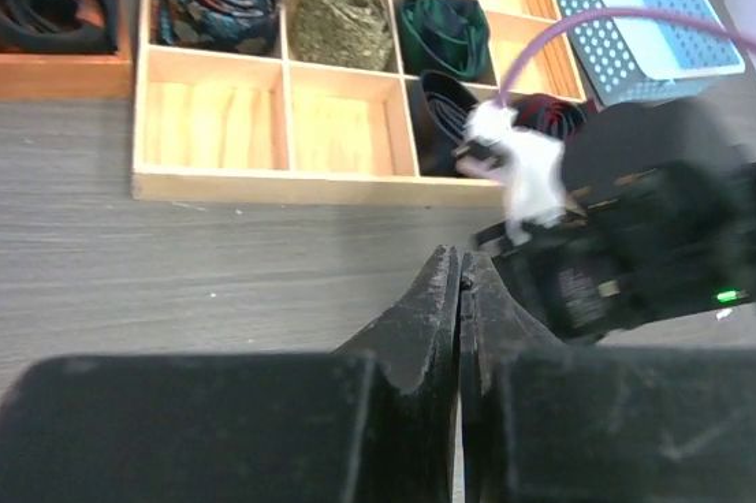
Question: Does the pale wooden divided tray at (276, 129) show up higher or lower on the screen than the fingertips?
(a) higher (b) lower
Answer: a

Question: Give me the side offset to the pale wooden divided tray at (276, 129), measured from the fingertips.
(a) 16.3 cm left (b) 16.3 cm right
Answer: a

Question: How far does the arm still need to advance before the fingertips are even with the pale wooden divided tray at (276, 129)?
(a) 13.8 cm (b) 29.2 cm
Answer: b

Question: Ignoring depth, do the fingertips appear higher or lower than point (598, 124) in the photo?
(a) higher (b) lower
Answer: b

